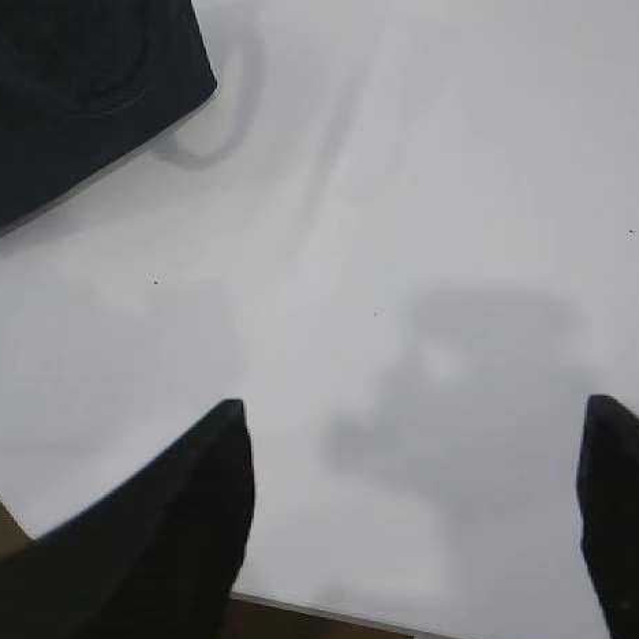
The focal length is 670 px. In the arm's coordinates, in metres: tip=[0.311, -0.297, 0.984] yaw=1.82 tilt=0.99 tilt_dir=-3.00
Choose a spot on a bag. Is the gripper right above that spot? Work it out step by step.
Bag: pixel (85, 78)
Spot straight below the gripper: (329, 613)
Offset right in the image ~ -0.141 m
Offset up in the image ~ 0.239 m
Image right, in the arm's axes = (cos(yaw), sin(yaw)) = (cos(1.82), sin(1.82)) = (-0.247, 0.969)
Image up, in the arm's axes = (-sin(yaw), cos(yaw)) = (-0.969, -0.247)
Move = offset right * image right + offset up * image up = -0.141 * (-0.247, 0.969) + 0.239 * (-0.969, -0.247) = (-0.197, -0.196) m
New position = tip + move = (0.311, -0.297) + (-0.197, -0.196) = (0.114, -0.493) m
Length of the move = sqrt((-0.197)**2 + (-0.196)**2) = 0.278 m
Lined up (within 0.02 m)? 0.278 >= 0.02, so no
